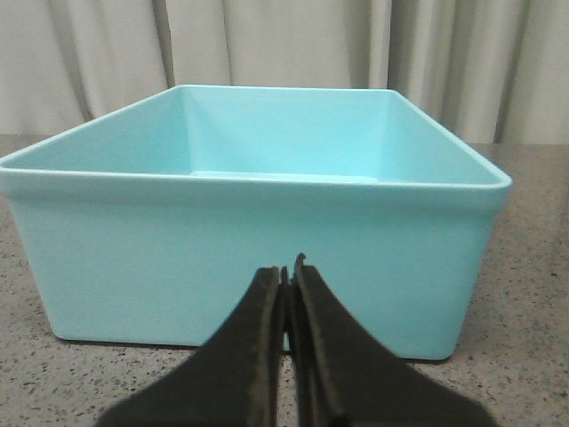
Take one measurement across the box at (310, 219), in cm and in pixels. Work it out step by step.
Real size ≈ 22.0 cm
Edge pixels: (9, 203), (490, 229)
Size in the image = √((490 - 9)² + (229 - 203)²) = 482 px
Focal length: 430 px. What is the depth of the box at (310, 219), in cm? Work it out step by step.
Distance from the camera = focal length · real size / size in the image = 430 · 22.0 / 482 = 19.6 cm
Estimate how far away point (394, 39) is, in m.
0.662
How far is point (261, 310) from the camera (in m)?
0.093
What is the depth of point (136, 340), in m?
0.237
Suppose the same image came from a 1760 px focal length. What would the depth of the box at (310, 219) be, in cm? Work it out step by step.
Distance from the camera = focal length · real size / size in the image = 1760 · 22.0 / 482 = 80.3 cm
